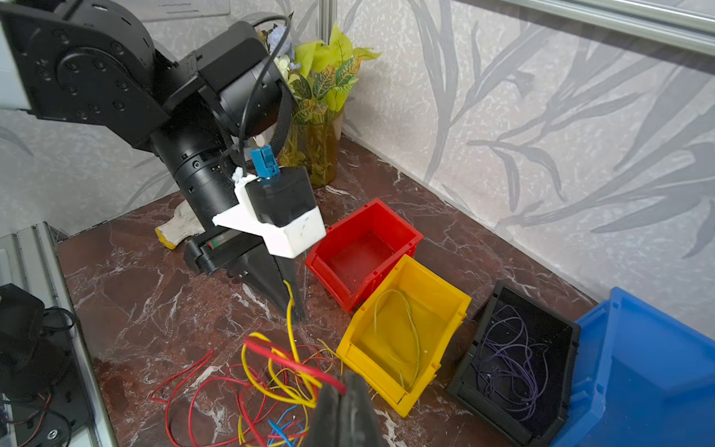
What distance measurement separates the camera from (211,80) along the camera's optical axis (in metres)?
0.211

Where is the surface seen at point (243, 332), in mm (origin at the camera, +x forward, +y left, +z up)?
(444, 184, -163)

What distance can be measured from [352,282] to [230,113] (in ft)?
1.190

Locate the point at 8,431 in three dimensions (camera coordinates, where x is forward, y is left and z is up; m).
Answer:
(0.322, 0.431, -0.239)

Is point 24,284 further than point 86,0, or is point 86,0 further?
point 24,284

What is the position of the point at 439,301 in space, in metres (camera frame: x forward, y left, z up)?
(0.483, -0.135, -0.122)

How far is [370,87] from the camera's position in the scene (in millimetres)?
764

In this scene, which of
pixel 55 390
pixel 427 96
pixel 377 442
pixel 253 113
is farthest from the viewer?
pixel 427 96

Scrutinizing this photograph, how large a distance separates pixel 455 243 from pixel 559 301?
206 millimetres

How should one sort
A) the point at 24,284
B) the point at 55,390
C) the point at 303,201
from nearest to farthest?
1. the point at 303,201
2. the point at 55,390
3. the point at 24,284

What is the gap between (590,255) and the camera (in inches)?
22.62

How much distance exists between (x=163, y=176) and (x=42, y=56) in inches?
23.04

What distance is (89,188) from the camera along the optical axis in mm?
558

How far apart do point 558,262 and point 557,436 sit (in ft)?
1.195

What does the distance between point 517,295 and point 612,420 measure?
0.199 meters

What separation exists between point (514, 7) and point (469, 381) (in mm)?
565

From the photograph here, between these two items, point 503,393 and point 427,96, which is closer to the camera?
point 503,393

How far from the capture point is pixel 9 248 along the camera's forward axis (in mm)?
485

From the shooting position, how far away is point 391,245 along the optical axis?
1.919 ft

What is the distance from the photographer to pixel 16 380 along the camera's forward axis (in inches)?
12.52

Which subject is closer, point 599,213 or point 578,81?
point 578,81

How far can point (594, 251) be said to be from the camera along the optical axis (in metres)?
0.569

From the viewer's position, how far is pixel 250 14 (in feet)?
2.015
